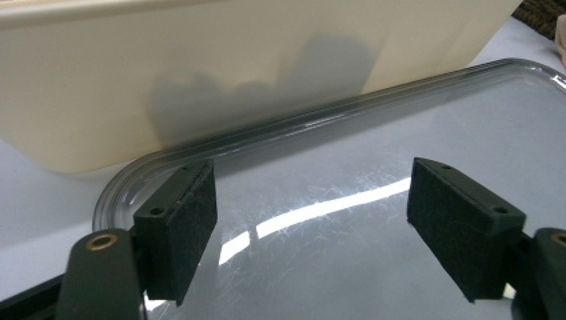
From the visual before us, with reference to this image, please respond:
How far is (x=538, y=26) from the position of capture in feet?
0.81

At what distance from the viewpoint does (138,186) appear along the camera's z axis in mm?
131

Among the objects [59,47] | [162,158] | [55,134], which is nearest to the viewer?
[59,47]

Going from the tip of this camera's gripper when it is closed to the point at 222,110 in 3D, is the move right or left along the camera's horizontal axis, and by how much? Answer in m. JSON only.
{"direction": "left", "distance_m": 0.038}

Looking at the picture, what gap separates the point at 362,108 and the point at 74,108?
0.460 ft

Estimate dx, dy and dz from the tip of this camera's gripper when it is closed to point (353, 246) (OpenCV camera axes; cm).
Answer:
(2.0, 3.0, 1.1)

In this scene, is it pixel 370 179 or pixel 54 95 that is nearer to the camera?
pixel 54 95

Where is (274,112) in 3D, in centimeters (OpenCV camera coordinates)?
(-0.5, -2.5, 15.2)

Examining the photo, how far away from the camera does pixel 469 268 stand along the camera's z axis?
6.7 centimetres

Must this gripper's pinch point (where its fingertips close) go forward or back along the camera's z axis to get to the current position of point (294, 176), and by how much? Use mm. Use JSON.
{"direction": "forward", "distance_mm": 28}

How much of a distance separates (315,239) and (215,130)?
0.232 ft

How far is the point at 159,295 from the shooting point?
0.207ft

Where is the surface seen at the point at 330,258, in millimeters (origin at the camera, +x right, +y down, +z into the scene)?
(20, 41, 121)

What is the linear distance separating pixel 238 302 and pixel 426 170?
0.08 metres

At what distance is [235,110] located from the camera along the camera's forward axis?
13.7cm

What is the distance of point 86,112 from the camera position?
0.10m

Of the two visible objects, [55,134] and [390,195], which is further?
[390,195]

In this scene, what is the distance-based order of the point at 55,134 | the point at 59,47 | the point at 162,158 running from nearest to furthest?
the point at 59,47
the point at 55,134
the point at 162,158

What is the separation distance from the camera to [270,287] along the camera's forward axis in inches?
4.41

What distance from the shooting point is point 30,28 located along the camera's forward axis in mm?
77

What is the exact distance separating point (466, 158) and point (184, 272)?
0.16 metres

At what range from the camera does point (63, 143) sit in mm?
112

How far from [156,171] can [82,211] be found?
0.111 feet

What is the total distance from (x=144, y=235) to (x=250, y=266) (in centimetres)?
6.3

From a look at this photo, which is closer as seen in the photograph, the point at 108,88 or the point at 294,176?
the point at 108,88

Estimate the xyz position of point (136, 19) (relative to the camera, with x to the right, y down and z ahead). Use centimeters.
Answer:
(-4.4, -4.2, 8.6)

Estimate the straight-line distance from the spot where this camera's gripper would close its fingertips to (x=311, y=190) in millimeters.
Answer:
26
